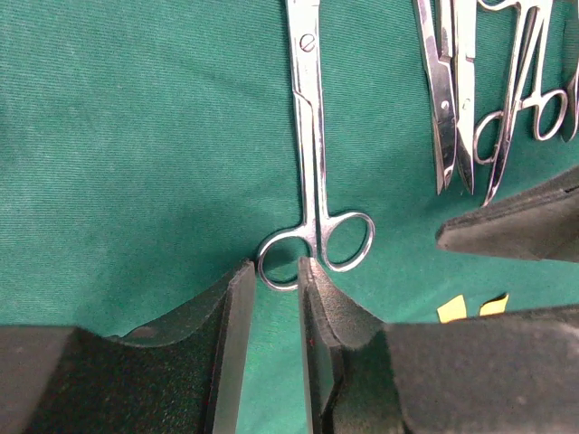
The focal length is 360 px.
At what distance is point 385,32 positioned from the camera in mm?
125

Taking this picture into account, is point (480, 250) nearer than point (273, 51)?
No

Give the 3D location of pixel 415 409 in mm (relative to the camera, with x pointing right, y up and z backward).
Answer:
(10, -15, -29)

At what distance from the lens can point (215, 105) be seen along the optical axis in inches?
4.47

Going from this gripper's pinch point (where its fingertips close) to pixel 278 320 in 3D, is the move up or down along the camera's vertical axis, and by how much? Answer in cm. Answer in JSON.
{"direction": "down", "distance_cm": 2.9}

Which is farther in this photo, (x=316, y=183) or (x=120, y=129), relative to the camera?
(x=316, y=183)

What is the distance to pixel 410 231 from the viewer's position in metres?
0.179

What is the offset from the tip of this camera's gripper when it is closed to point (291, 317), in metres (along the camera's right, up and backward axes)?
(0.007, -0.029, -0.024)

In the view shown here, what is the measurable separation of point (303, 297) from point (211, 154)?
0.057 metres

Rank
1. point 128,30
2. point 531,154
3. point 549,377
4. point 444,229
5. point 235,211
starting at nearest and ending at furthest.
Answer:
point 549,377 < point 128,30 < point 235,211 < point 444,229 < point 531,154

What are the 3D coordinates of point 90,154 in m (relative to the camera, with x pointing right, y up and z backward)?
(-0.061, 0.020, -0.105)

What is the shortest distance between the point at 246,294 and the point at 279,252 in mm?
33

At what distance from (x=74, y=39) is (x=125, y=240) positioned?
62mm

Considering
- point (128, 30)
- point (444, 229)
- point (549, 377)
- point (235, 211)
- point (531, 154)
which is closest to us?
point (549, 377)

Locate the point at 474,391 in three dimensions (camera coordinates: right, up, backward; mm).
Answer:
(15, -14, -29)

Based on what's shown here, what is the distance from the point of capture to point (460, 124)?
0.517 ft

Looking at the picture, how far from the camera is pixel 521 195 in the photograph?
0.465 ft

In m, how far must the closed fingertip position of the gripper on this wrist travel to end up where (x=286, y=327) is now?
0.043

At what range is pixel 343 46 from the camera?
121 mm

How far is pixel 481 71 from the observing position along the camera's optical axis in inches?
5.89

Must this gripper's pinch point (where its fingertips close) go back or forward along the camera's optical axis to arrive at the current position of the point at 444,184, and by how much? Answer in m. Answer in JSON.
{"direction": "forward", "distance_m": 0.024}

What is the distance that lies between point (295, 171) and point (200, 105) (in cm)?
4.3

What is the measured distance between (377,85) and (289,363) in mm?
143

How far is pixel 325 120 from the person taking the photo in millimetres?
132

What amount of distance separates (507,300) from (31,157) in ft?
0.941

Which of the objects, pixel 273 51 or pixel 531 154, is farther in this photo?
pixel 531 154

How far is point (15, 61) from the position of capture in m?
0.089
